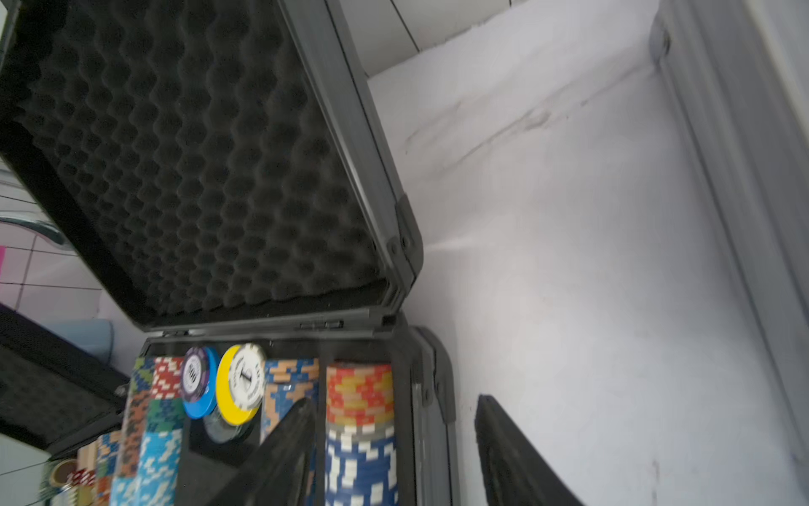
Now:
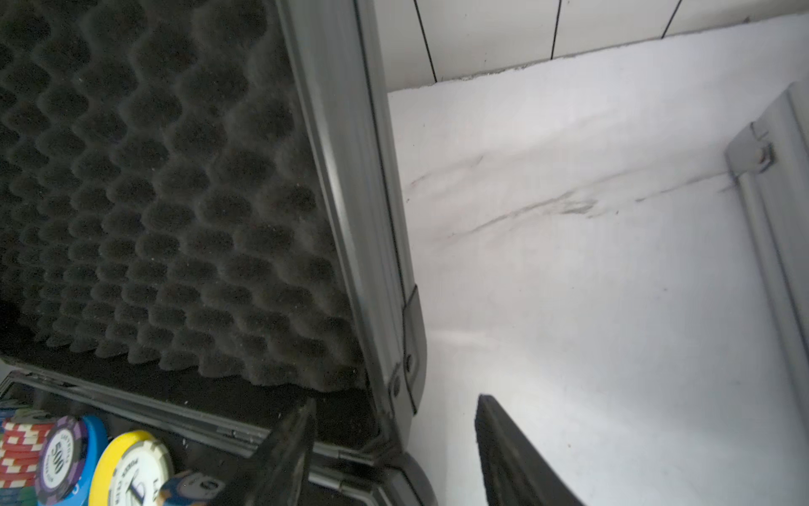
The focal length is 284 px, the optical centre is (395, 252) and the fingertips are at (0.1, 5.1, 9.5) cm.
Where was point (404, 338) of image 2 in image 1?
[399, 225]
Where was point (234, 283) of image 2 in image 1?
[287, 224]
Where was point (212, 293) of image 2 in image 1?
[274, 237]
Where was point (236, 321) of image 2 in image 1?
[292, 253]
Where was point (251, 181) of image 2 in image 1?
[287, 143]
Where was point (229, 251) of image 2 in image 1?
[281, 201]
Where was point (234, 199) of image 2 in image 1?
[278, 160]
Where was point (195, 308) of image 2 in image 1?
[264, 252]
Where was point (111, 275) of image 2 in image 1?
[206, 244]
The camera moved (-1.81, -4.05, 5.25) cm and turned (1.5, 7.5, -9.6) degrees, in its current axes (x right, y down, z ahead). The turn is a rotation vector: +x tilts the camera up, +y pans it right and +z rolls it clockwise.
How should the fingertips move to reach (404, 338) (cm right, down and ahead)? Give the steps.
In image 1: (399, 225)
Lens distortion: small, but non-square pixels can throw off triangulation
Depth ~ 9.6 cm
Right of the camera ~ 0.3 cm
Down from the camera ~ 2.7 cm
From the fingertips = (right, down, depth) - fingertips = (0.3, 2.7, 9.6) - (0.1, 5.1, 9.5) = (0.2, -2.4, 0.1) cm
Between the fingers? no
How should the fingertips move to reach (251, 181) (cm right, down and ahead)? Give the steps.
In image 1: (287, 143)
Lens distortion: small, but non-square pixels can throw off triangulation
Depth ~ 9.2 cm
Right of the camera ~ -4.7 cm
Down from the camera ~ -2.1 cm
From the fingertips = (right, down, depth) - fingertips = (-4.7, -2.1, 9.2) - (0.1, 5.1, 9.5) = (-4.8, -7.2, -0.3) cm
Between the fingers? no
